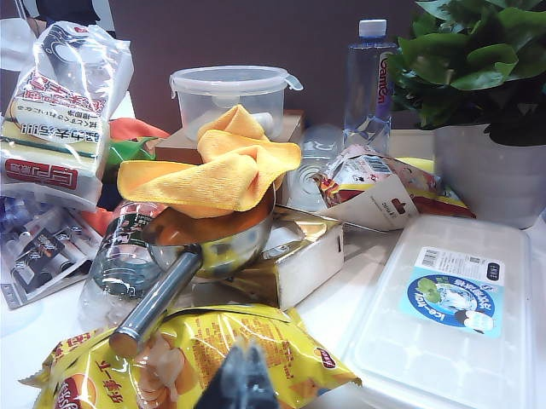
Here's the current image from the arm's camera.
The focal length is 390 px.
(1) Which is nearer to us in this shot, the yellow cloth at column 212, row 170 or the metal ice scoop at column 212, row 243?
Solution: the metal ice scoop
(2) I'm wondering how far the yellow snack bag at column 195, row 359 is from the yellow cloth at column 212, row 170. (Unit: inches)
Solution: 7.4 in
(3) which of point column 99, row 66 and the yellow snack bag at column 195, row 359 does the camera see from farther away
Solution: point column 99, row 66
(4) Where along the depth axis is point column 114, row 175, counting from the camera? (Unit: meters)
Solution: 0.540 m
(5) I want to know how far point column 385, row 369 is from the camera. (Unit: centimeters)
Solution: 25.2 cm
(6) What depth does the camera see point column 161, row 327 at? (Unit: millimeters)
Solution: 252 mm
